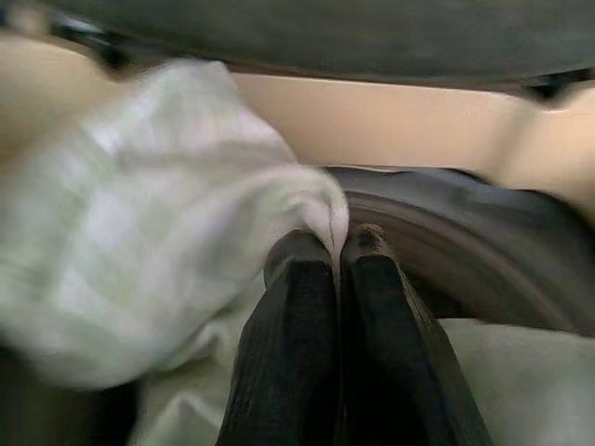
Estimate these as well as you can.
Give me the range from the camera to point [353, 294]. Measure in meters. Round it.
Looks like 0.07 m.
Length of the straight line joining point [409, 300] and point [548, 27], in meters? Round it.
Looks like 0.21 m.
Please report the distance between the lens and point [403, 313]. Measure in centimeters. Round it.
The depth is 6 cm.
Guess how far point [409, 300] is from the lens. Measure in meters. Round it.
I'd estimate 0.06 m.
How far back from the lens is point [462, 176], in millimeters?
337 mm, roughly.
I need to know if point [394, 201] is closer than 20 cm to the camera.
no
